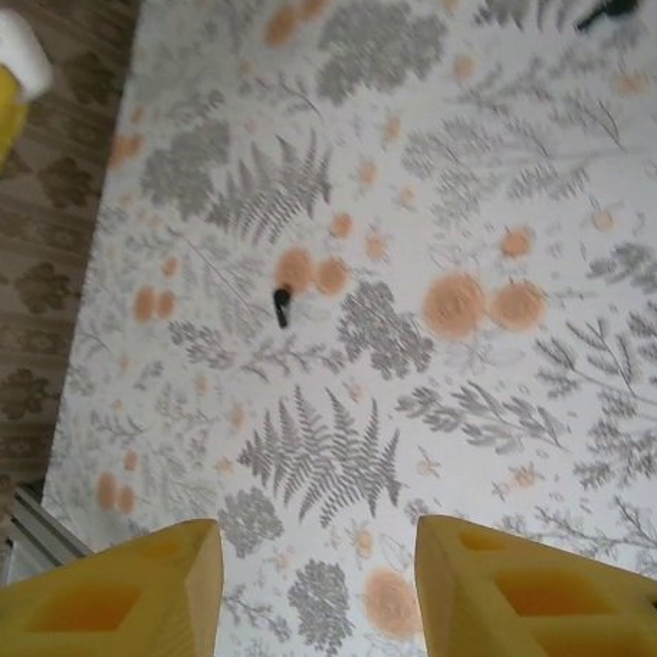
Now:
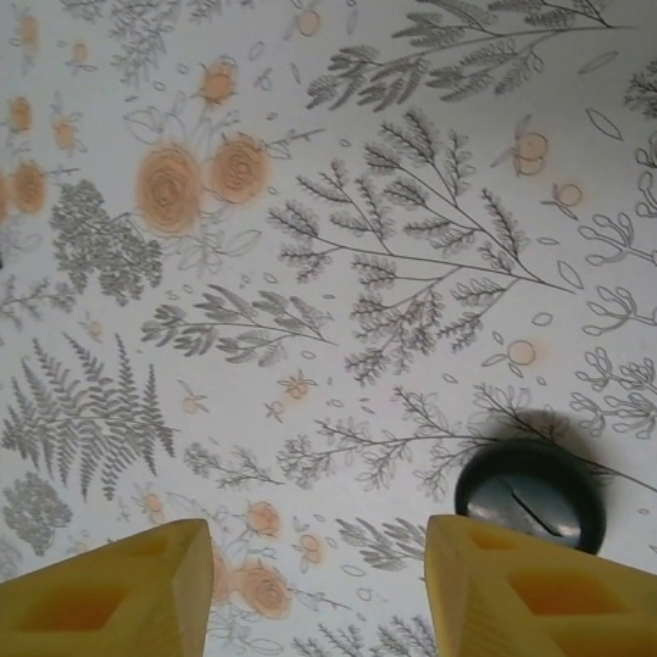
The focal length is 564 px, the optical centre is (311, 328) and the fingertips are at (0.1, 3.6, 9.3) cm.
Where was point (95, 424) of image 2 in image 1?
[331, 464]
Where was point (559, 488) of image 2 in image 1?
out of view
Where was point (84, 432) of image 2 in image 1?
[318, 467]
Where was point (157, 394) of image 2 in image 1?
[396, 453]
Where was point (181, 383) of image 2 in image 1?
[421, 449]
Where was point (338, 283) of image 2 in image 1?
[582, 406]
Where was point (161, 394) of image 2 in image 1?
[400, 454]
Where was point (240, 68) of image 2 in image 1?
[537, 237]
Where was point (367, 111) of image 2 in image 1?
[637, 290]
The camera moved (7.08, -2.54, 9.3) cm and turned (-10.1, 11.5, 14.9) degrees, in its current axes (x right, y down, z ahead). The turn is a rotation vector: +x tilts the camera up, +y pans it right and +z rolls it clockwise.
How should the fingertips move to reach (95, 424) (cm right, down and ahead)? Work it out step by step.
In image 1: (331, 464)
Lens distortion: small
Corrected for the turn = (331, 464) rotated by (10.1, -11.5, -14.9) degrees = (240, 369)
Disparity in x = 240 − 95 = 145 px
Pixels from centre = 240 − 311 = -71 px
Depth = (focal length × move right − pixels from centre × move ahead) / disparity = (564 × 7.08 − (-71) × 9.3) / 145 = (3993.12 − (-660.3)) / 145 = 4653.42 / 145 = 32.1 cm
Right of the camera = (x − centre x) × depth / focal length = (95 − 311) × 32.1 / 564 = -12.3 cm
Down from the camera = (y − centre y) × depth / focal length = (424 − 328) × 32.1 / 564 = 5.5 cm
From the fingertips = (right, down, depth) − fingertips = (-12.3, 5.5, 32.1) − (0.1, 3.6, 9.3) = (-12.4, 1.9, 22.8) cm
Between the fingers? no
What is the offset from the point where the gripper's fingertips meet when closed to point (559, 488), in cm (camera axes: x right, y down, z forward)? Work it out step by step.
In image 1: out of view, so can't triangulate
Estimated depth ≈ 17.9 cm
Right of the camera = (x − centre x) × depth / focal length = (559 − 311) × 17.9 / 564 = 7.9 cm
Down from the camera = (y − centre y) × depth / focal length = (488 − 328) × 17.9 / 564 = 5.1 cm
From the fingertips = (right, down, depth) − fingertips = (7.9, 5.1, 17.9) − (0.1, 3.6, 9.3) = (7.8, 1.5, 8.6) cm
Between the fingers? no
